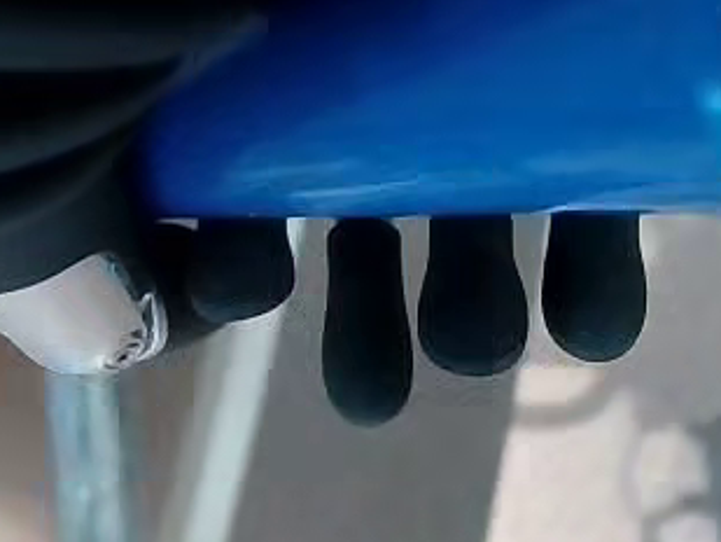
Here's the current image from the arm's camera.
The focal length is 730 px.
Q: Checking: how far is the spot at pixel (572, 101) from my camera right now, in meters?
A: About 0.064 m
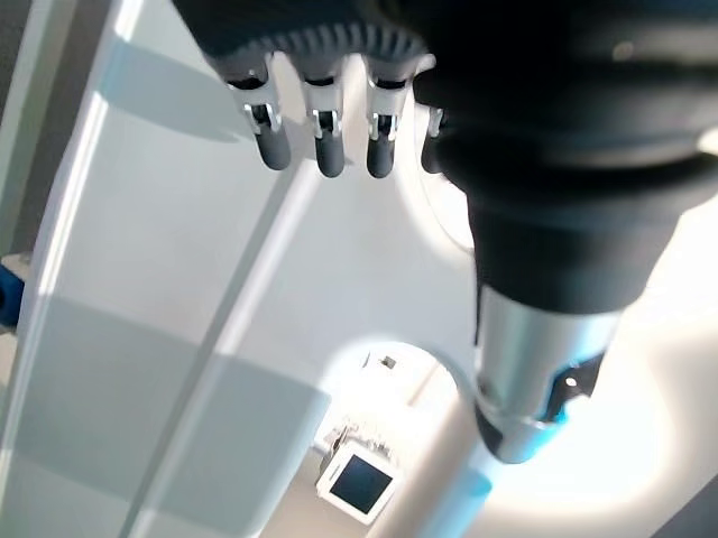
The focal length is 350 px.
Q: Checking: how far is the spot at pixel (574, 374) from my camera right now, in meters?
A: About 0.072 m
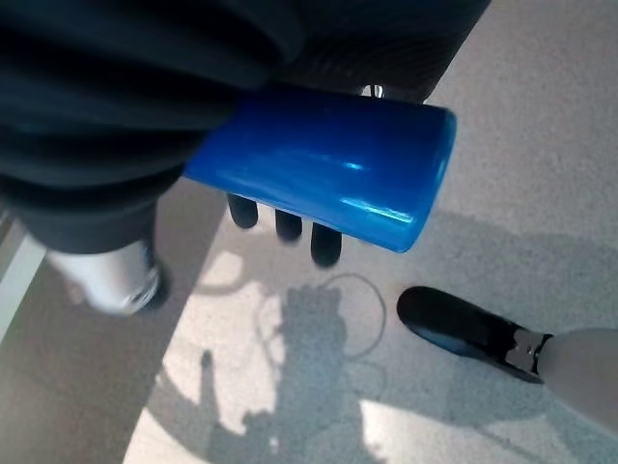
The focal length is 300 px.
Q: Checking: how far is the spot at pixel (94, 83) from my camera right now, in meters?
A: About 0.050 m
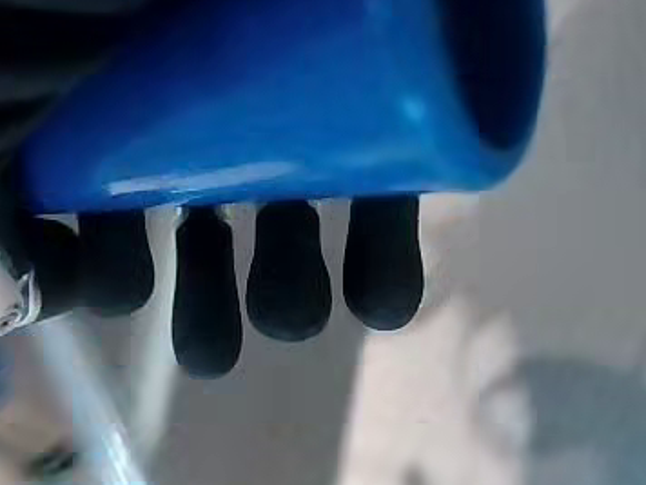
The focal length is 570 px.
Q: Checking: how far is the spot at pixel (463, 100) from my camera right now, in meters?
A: About 0.064 m
